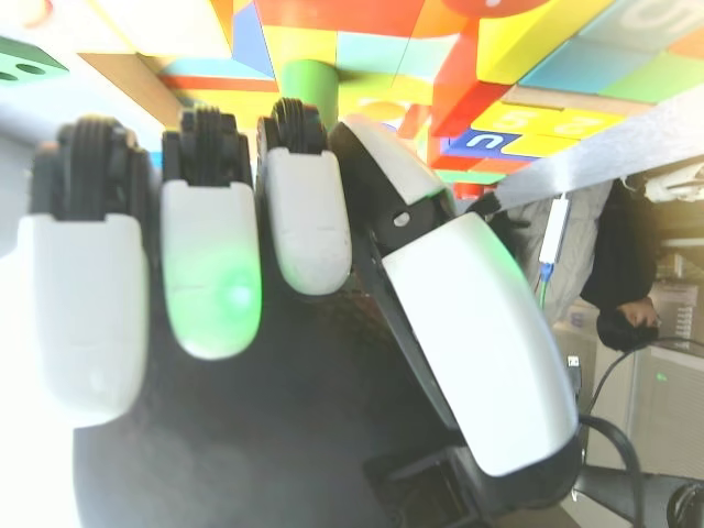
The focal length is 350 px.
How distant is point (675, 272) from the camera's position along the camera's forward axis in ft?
6.10

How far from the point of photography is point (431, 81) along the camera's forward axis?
0.18 metres

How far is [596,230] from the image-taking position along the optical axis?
1.29m

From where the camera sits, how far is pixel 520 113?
14.9cm

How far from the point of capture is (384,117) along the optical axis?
0.760 ft

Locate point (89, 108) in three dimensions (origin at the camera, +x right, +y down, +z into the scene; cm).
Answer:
(-19.2, -12.7, 24.3)

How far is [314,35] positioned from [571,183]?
15.41 inches

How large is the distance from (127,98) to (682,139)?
37.3 cm

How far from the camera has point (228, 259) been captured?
61 mm

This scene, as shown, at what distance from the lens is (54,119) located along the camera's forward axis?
262mm

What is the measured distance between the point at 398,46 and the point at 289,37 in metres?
0.05

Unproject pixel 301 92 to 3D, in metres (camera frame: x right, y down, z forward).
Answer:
(-0.025, -0.092, 0.167)

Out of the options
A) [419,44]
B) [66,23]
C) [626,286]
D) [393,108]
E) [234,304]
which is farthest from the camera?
[626,286]

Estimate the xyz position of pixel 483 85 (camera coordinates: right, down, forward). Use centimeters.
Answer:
(4.8, -7.3, 12.7)

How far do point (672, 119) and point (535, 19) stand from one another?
0.21 metres

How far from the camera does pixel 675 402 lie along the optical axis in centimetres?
208.0

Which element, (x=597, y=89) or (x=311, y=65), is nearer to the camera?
(x=597, y=89)

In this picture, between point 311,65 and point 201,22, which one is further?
point 311,65

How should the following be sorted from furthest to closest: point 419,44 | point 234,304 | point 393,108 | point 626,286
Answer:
point 626,286 → point 393,108 → point 419,44 → point 234,304

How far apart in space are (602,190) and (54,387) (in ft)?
5.06

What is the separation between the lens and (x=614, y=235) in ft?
4.38

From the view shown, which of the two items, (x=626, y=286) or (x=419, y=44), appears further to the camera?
(x=626, y=286)

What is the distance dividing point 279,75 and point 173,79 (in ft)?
0.20
